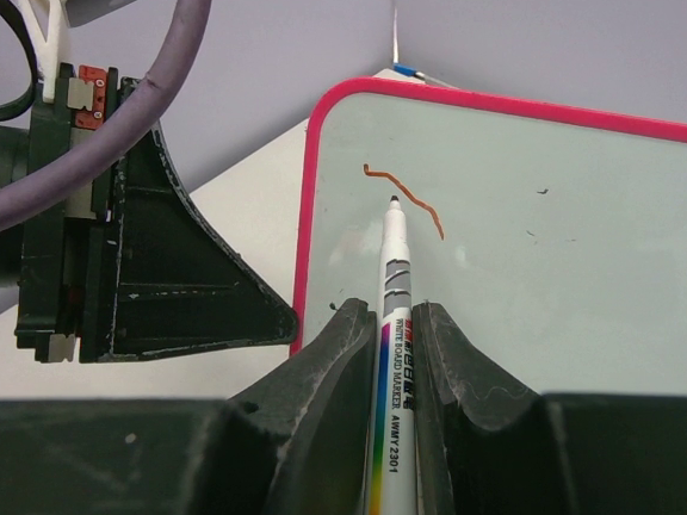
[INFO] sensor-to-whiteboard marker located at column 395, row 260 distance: 16 cm
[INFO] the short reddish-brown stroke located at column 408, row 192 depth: 21 cm
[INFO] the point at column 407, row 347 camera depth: 12 cm
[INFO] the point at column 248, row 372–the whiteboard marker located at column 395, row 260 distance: 29 cm
